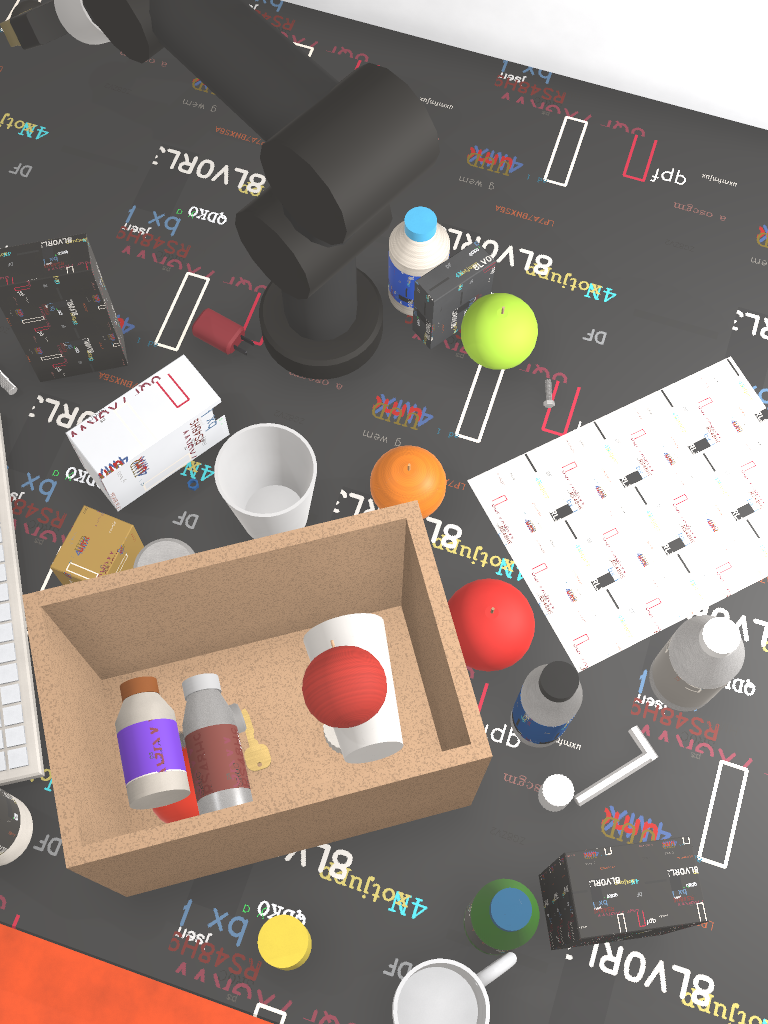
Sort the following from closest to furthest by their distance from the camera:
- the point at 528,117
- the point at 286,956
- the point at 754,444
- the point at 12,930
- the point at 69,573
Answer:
the point at 286,956
the point at 69,573
the point at 754,444
the point at 528,117
the point at 12,930

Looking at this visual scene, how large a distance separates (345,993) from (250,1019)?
0.681 metres

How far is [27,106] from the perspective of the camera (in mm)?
1356

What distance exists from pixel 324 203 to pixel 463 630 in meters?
0.377

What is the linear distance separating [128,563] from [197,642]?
0.093 m

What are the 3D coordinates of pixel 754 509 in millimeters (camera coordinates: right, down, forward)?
(350, -2, 1185)

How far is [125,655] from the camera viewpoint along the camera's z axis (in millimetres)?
1071

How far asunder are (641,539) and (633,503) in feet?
0.120

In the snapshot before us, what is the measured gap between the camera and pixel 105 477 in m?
1.112

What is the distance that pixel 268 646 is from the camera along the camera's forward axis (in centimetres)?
113.0

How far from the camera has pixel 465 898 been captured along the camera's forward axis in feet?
3.453

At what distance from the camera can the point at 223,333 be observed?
122.9cm

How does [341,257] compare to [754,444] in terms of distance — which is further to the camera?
[754,444]

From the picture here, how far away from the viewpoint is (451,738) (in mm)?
996

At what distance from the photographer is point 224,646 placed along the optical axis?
1.120 m

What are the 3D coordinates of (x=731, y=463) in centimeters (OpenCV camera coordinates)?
(33.3, -4.6, 120.2)

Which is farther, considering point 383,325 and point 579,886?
point 383,325
